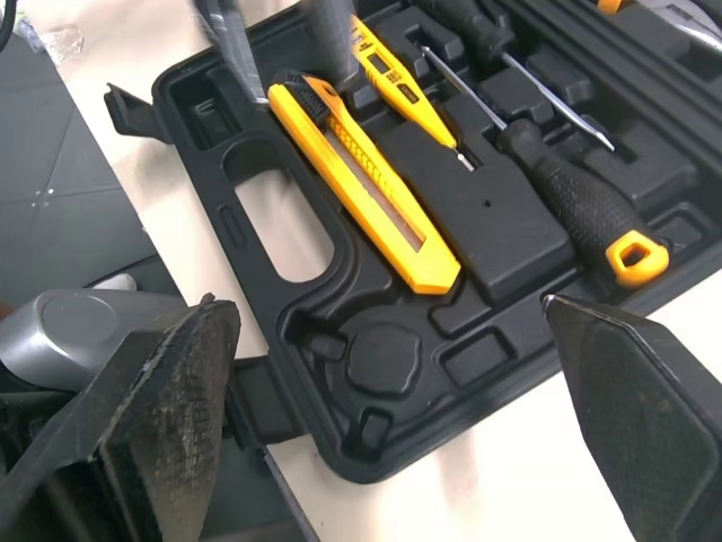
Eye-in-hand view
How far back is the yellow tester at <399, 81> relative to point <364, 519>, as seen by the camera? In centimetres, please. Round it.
6 cm

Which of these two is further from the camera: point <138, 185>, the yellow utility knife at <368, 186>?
point <138, 185>

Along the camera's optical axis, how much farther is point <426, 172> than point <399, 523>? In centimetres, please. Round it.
3 cm

